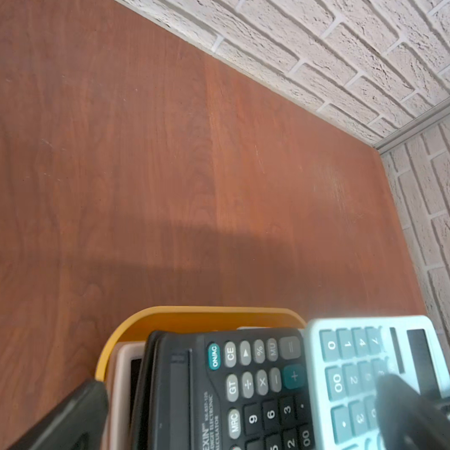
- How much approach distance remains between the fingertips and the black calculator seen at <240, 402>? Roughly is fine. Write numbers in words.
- Seven centimetres
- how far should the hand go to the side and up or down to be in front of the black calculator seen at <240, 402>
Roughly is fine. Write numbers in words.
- Zero centimetres to the left, eleven centimetres down
